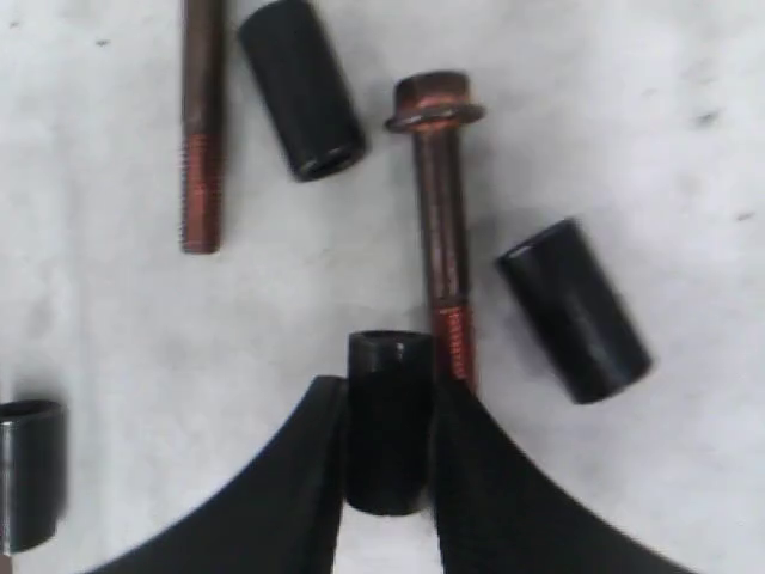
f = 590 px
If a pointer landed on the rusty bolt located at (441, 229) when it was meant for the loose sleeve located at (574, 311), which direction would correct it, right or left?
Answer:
right
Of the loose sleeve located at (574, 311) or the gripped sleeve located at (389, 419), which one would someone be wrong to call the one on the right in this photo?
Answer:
the gripped sleeve
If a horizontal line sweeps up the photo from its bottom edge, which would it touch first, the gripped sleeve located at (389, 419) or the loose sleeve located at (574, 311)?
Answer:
the gripped sleeve
